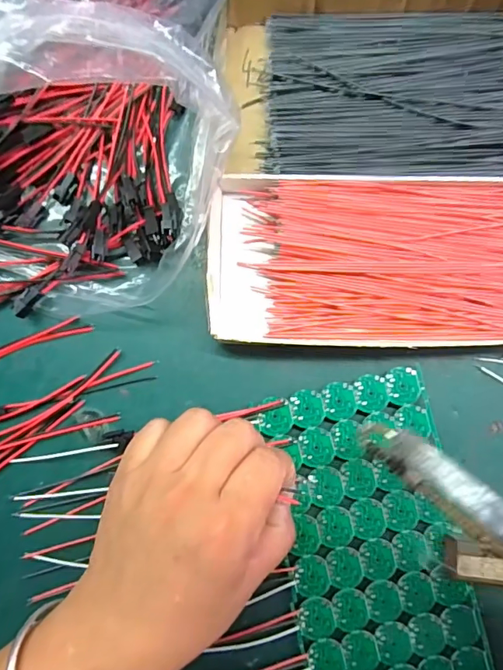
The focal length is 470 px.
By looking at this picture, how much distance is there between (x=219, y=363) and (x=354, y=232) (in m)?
0.107

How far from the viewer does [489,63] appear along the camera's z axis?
0.889 feet

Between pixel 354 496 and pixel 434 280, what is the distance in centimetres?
12.8

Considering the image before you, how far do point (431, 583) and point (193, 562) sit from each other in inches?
5.51

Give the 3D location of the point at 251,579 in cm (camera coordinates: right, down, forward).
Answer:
(0.0, 11.3, 21.5)

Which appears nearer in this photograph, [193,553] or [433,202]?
[193,553]

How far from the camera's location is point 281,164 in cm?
27.1

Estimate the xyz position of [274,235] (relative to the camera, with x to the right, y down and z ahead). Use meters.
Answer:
(0.013, -0.056, 0.267)

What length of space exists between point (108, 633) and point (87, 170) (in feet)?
0.789

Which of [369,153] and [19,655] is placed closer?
[19,655]

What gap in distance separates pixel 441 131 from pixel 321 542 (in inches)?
9.47

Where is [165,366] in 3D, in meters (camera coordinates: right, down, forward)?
(-0.049, 0.018, 0.276)

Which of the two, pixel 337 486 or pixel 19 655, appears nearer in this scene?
pixel 19 655

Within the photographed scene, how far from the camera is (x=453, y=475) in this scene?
18.6cm

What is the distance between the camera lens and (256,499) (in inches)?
8.06

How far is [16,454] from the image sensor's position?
0.890 ft

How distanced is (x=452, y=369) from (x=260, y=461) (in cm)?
13.0

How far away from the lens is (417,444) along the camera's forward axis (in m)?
0.197

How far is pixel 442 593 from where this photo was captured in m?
0.248

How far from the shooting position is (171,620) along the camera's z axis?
0.195 meters

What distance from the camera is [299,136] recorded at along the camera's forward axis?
0.900 ft
